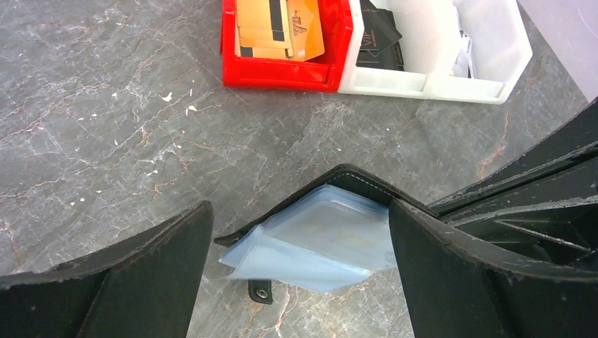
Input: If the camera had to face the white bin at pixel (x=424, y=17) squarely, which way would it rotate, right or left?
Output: right
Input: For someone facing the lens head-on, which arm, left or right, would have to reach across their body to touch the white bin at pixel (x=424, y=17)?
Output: right
